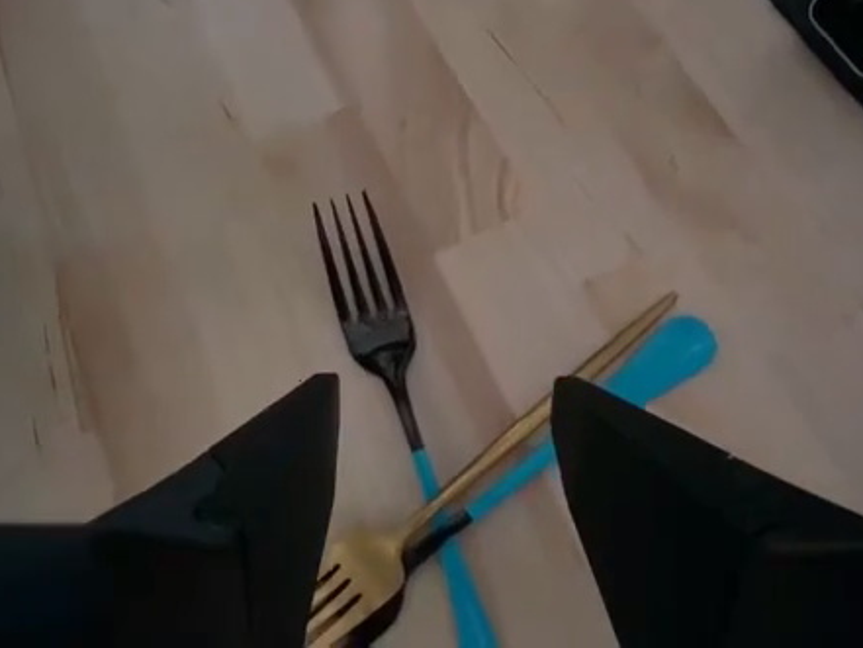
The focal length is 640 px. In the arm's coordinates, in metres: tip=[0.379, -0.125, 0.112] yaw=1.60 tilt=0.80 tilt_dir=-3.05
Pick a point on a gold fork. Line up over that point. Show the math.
Gold fork: at (476, 468)
Where the gripper would land: (452, 503)
Gap right in the picture: about 0.008 m
Gap up in the picture: about 0.011 m
Picture right, in the arm's axes = (cos(yaw), sin(yaw)) = (cos(1.60), sin(1.60)) = (-0.029, 1.000)
Picture up, in the arm's axes = (-sin(yaw), cos(yaw)) = (-1.000, -0.029)
Move = gap right * picture right + gap up * picture up = 0.008 * (-0.029, 1.000) + 0.011 * (-1.000, -0.029) = (-0.011, 0.008) m
New position = tip + move = (0.379, -0.125) + (-0.011, 0.008) = (0.368, -0.117) m
Distance to move = sqrt((-0.011)^2 + 0.008^2) = 0.014 m
Lined up before moving (within 0.02 m)? 0.014 < 0.02, so yes
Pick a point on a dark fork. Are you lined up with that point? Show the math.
Dark fork: at (372, 316)
Where the gripper would land: (452, 503)
Gap right in the picture: about -0.027 m
Gap up in the picture: about 0.065 m
Picture right, in the arm's axes = (cos(yaw), sin(yaw)) = (cos(1.60), sin(1.60)) = (-0.029, 1.000)
Picture up, in the arm's axes = (-sin(yaw), cos(yaw)) = (-1.000, -0.029)
Move = gap right * picture right + gap up * picture up = -0.027 * (-0.029, 1.000) + 0.065 * (-1.000, -0.029) = (-0.064, -0.029) m
New position = tip + move = (0.379, -0.125) + (-0.064, -0.029) = (0.315, -0.154) m
Distance to move = sqrt((-0.064)^2 + (-0.029)^2) = 0.070 m
Lined up (within 0.02 m)? 0.070 >= 0.02, so no
